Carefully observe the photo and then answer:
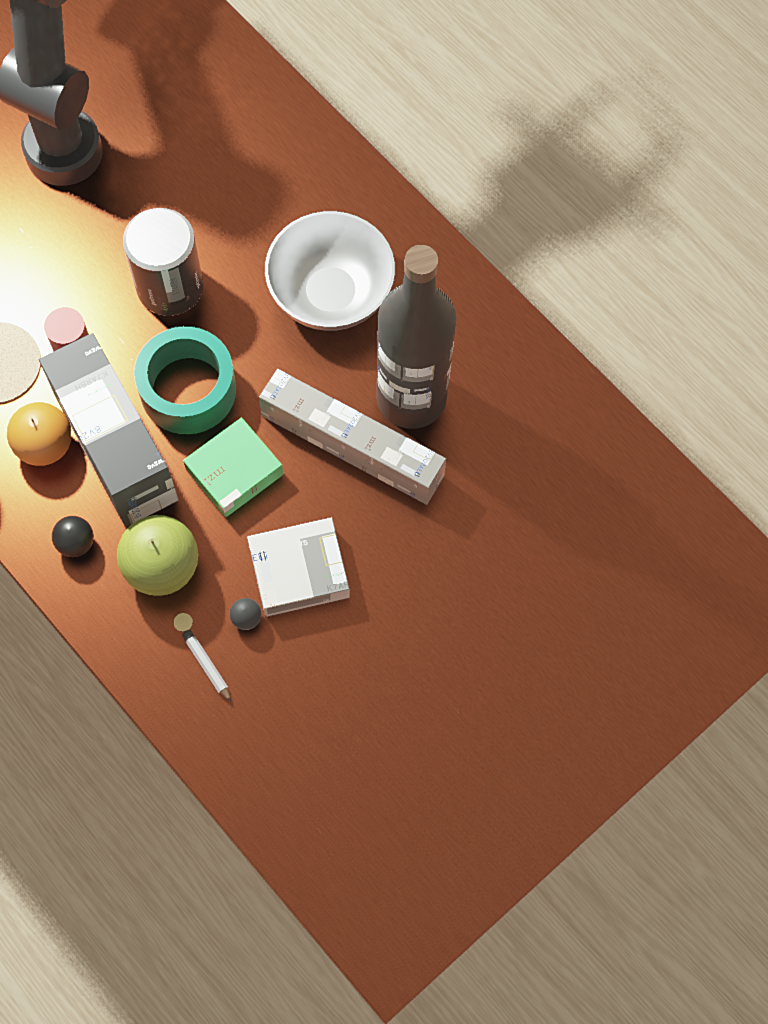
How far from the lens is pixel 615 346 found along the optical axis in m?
2.60

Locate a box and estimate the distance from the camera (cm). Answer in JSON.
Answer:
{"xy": [298, 567], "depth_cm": 161.3}

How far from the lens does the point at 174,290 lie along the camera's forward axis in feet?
5.53

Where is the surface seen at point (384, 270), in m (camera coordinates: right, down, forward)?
(0.001, -0.263, 1.730)

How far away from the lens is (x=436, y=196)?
269.3 centimetres

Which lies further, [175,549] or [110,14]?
[110,14]

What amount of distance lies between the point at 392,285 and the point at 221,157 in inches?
9.98

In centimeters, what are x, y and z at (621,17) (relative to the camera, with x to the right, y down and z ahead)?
(42.2, -87.9, 282.2)

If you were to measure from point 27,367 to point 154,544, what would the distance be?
0.28m

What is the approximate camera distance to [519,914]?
2.29 meters

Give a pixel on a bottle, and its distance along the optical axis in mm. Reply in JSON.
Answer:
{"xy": [415, 344], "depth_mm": 1516}

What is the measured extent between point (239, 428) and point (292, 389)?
7.0 cm

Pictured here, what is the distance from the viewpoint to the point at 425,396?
1.62 meters

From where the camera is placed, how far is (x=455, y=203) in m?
2.69

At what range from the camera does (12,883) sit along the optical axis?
7.536 ft

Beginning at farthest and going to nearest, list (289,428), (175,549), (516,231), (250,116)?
1. (516,231)
2. (250,116)
3. (289,428)
4. (175,549)

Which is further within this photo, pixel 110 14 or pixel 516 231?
pixel 516 231

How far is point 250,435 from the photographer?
1.66 m

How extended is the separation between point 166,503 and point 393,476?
9.40 inches
